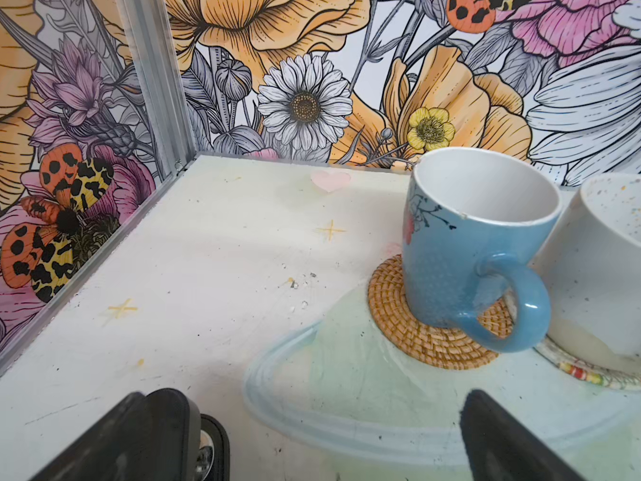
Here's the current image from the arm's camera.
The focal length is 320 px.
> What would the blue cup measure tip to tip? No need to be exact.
It's about 12cm long.
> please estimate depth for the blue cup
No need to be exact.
Somewhere near 17cm.
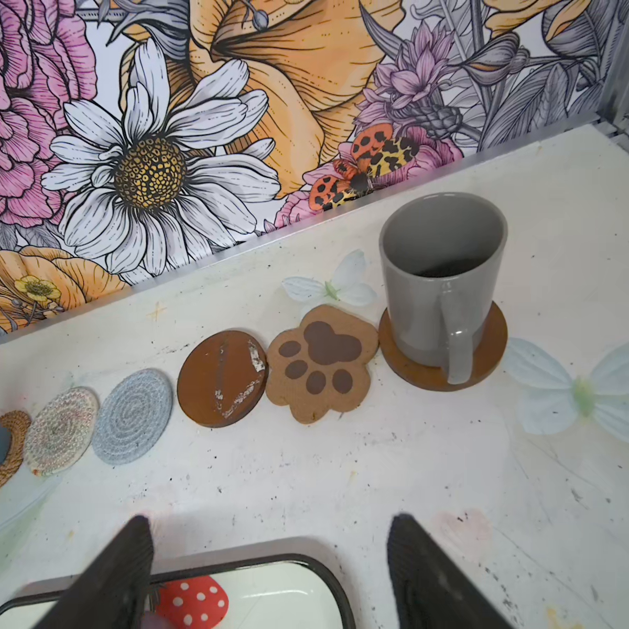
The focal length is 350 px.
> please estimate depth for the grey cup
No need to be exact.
Somewhere near 23cm.
